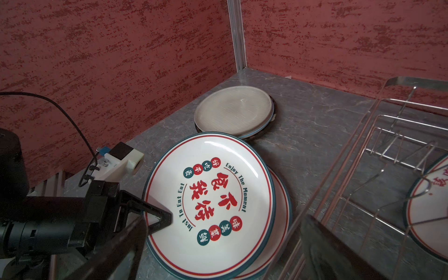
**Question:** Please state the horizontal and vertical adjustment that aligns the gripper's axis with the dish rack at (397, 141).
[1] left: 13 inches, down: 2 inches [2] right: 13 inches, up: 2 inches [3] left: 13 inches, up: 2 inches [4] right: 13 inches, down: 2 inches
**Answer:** 4

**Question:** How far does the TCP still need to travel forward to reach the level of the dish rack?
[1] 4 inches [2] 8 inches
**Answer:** 2

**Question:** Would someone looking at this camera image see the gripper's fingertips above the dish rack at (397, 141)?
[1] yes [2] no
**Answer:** 2

